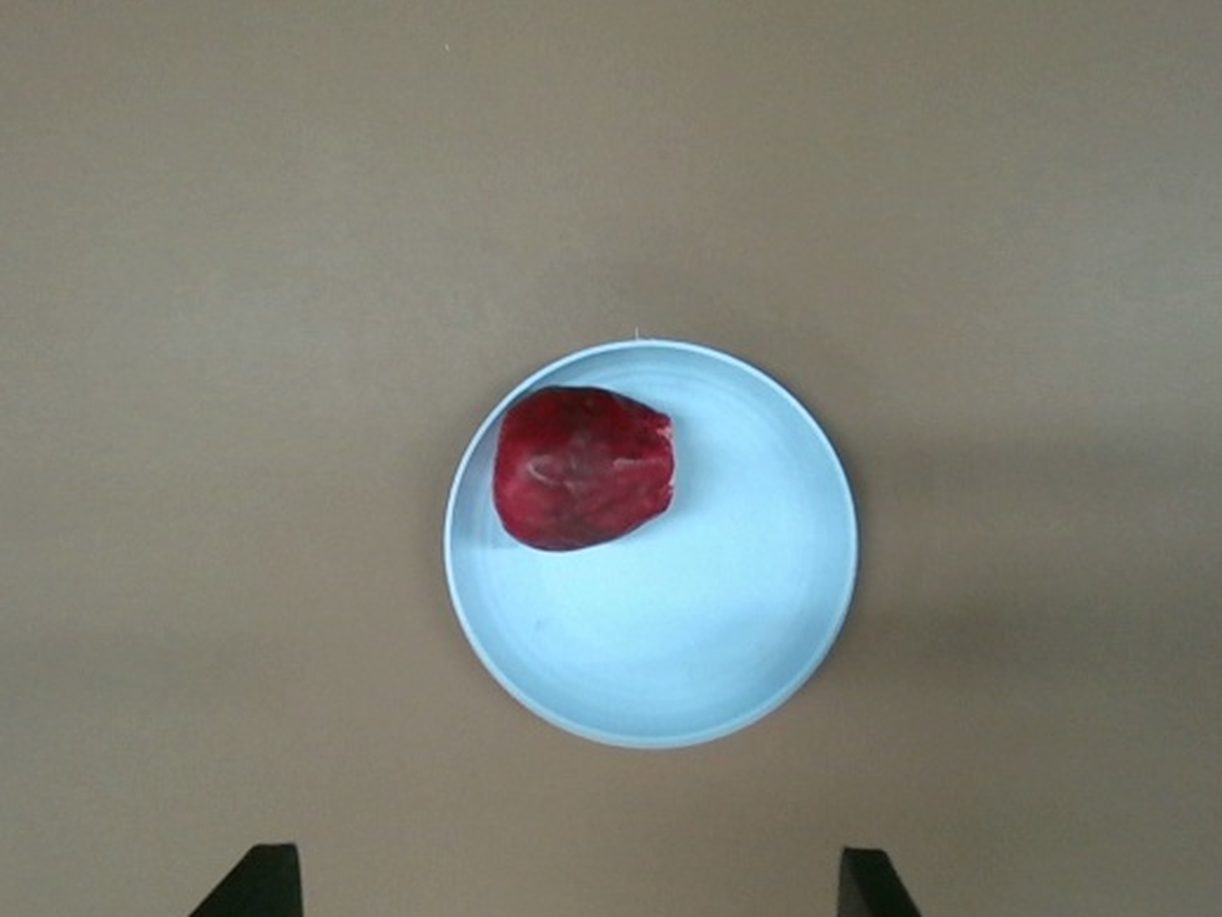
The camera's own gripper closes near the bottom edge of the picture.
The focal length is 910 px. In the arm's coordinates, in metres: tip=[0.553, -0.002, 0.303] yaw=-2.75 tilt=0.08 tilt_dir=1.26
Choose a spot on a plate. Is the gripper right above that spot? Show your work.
Plate: at (662, 636)
Going straight down, the gripper lands at: (637, 593)
Error right in the image ≈ 0.012 m
Error up in the image ≈ -0.022 m
Image right, in the arm's axes = (cos(yaw), sin(yaw)) = (cos(-2.75), sin(-2.75)) = (-0.924, -0.382)
Image up, in the arm's axes = (-sin(yaw), cos(yaw)) = (0.382, -0.924)
Move = error right × image right + error up × image up = 0.012 × (-0.924, -0.382) + (-0.022) × (0.382, -0.924) = (-0.019, 0.016) m
Goal = tip + move = (0.553, -0.002) + (-0.019, 0.016) = (0.534, 0.014) m
Distance to move = √((-0.019)² + 0.016²) = 0.025 m
Lined up (within 0.02 m)? 0.025 ≥ 0.02, so no
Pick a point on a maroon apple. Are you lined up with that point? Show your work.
Maroon apple: at (585, 465)
Going straight down, the gripper lands at: (637, 593)
Error right in the image ≈ -0.016 m
Error up in the image ≈ 0.069 m
Image right, in the arm's axes = (cos(yaw), sin(yaw)) = (cos(-2.75), sin(-2.75)) = (-0.924, -0.382)
Image up, in the arm's axes = (-sin(yaw), cos(yaw)) = (0.382, -0.924)
Move = error right × image right + error up × image up = -0.016 × (-0.924, -0.382) + 0.069 × (0.382, -0.924) = (0.041, -0.058) m
Goal = tip + move = (0.553, -0.002) + (0.041, -0.058) = (0.594, -0.060) m
Distance to move = √(0.041² + (-0.058)²) = 0.071 m
Lined up (within 0.02 m)? 0.071 ≥ 0.02, so no
